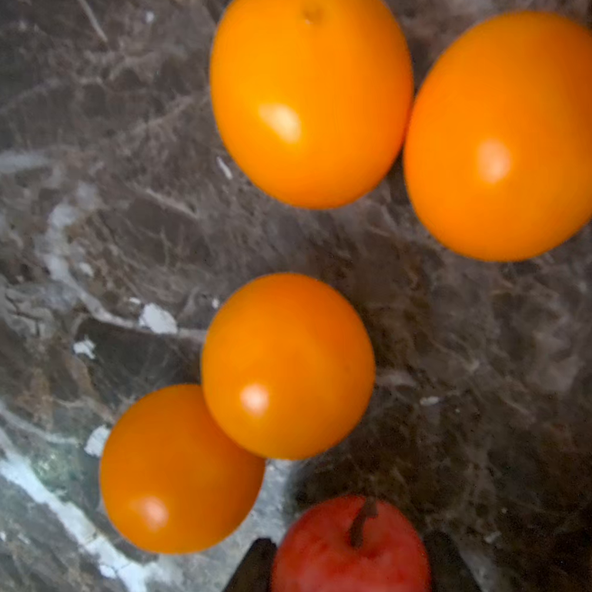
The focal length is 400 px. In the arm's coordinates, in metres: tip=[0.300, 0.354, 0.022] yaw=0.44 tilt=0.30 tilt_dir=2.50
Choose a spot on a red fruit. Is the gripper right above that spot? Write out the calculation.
Red fruit: pixel (349, 587)
Where the gripper would land: (352, 558)
Gap right in the picture ~ 0.002 m
Gap up in the picture ~ 0.011 m (as if seen from straight overhead; perspective puts the point's pixel below the landing spot)
Picture right, in the arm's axes = (cos(yaw), sin(yaw)) = (cos(0.44), sin(0.44)) = (0.905, 0.426)
Picture up, in the arm's axes = (-sin(yaw), cos(yaw)) = (-0.426, 0.905)
Move = gap right * picture right + gap up * picture up = 0.002 * (0.905, 0.426) + 0.011 * (-0.426, 0.905) = (-0.003, 0.011) m
New position = tip + move = (0.300, 0.354) + (-0.003, 0.011) = (0.297, 0.365) m
Length of the move = sqrt((-0.003)**2 + 0.011**2) = 0.011 m
Lined up (within 0.02 m)? 0.011 < 0.02, so yes
